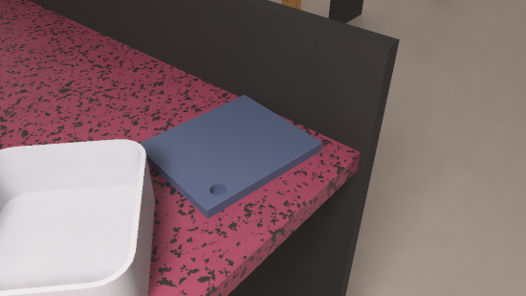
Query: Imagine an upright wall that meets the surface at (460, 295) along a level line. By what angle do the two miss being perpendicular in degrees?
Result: 0°
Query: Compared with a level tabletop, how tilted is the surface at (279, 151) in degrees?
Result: 0°
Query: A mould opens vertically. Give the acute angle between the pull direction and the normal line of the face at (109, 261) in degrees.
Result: 0°
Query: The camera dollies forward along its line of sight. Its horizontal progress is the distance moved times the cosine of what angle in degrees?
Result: 38°
